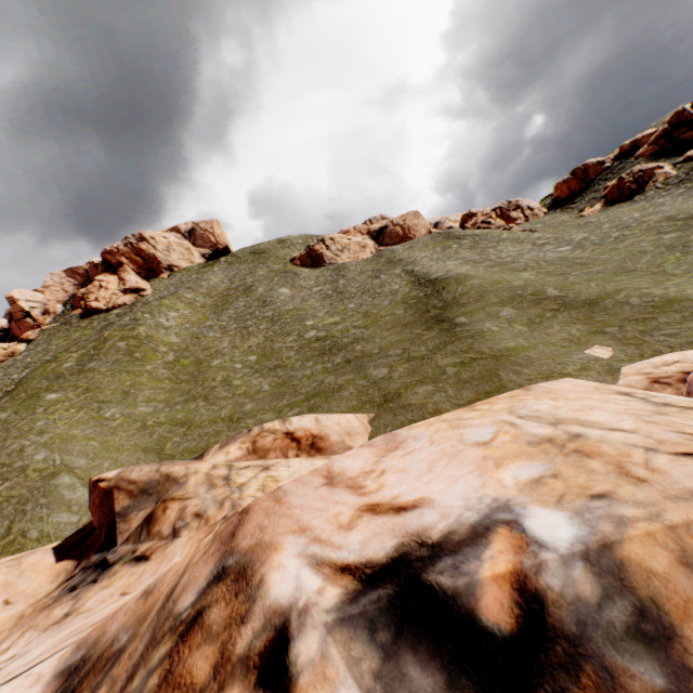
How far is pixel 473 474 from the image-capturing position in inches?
135

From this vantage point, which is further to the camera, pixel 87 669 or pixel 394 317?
pixel 394 317

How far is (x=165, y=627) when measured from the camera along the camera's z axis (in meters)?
2.89

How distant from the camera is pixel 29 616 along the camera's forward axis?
883 centimetres

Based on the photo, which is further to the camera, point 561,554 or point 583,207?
point 583,207

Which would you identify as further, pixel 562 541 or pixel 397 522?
pixel 397 522

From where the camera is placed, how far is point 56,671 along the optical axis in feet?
11.6

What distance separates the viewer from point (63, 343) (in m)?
54.4

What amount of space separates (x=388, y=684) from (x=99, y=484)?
47.6ft

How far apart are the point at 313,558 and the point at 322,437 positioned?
11.8 metres

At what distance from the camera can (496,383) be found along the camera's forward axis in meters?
14.6

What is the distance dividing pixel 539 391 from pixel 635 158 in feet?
196

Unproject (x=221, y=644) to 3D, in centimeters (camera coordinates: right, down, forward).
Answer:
(-86, 206, 239)

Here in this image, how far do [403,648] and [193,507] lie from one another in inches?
371

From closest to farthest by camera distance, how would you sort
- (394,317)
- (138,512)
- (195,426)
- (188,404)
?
(138,512) → (195,426) → (188,404) → (394,317)

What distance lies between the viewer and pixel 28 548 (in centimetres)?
1330

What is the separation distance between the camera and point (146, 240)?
2842 inches

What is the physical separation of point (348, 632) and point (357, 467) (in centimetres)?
222

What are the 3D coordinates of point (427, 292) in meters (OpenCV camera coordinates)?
(6.94, -4.61, 29.83)

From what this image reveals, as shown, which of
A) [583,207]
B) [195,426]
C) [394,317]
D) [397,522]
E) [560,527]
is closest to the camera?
[560,527]

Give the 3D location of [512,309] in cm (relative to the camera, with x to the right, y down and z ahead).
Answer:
(1025, -230, 2136)

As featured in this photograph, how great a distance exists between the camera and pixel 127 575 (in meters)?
8.54

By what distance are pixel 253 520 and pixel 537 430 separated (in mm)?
3304
